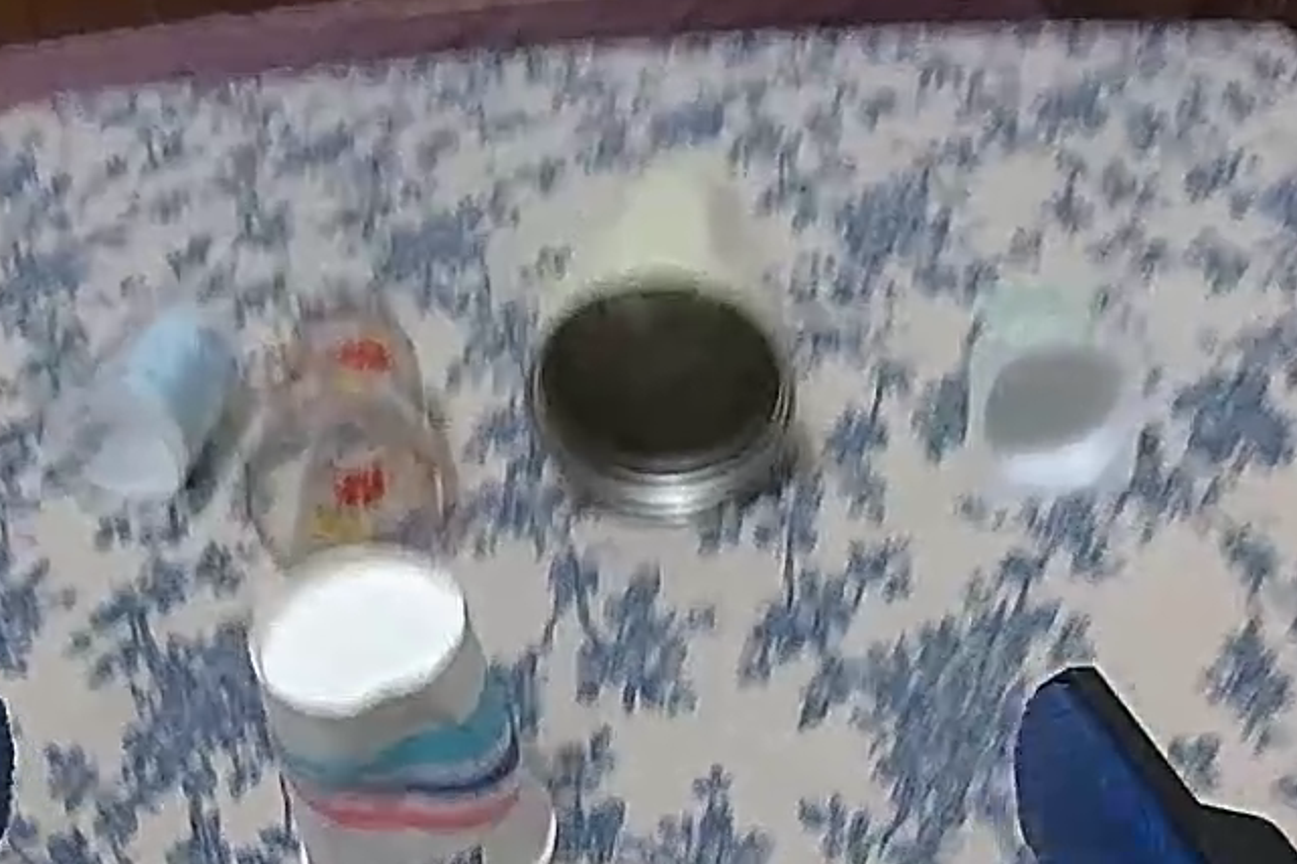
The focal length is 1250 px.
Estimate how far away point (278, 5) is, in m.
1.573
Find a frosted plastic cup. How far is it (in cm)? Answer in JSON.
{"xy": [423, 824], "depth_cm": 28.4}
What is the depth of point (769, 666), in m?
0.364
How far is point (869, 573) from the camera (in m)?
0.391
